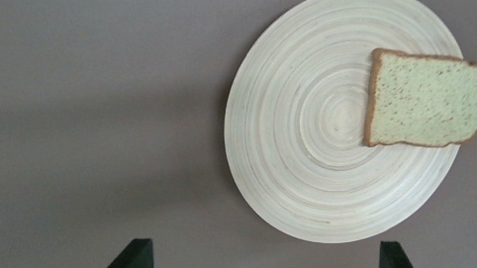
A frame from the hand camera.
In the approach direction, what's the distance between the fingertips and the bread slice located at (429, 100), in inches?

Along the gripper's pointing direction, the bread slice located at (429, 100) lies ahead of the fingertips by 11.2 inches.

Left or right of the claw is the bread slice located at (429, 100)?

The bread slice located at (429, 100) lies to the gripper's right.

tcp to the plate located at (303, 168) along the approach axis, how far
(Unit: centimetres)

To be level with the plate located at (303, 168), the gripper must still advance 28.3 centimetres.

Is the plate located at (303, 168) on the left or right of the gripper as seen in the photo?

To grasp the plate located at (303, 168), the jaws have to slide right.

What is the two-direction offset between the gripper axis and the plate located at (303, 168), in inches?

In the gripper's frame, pointing the fingers straight at the plate located at (303, 168) calls for a shift of 0.9 inches to the right and 1.5 inches down.

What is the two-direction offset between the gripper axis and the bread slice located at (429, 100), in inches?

The alignment correction needed for the bread slice located at (429, 100) in the tool frame is 6.6 inches to the right and 1.7 inches up.

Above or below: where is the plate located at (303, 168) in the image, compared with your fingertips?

In the image, the plate located at (303, 168) is above the fingertips.

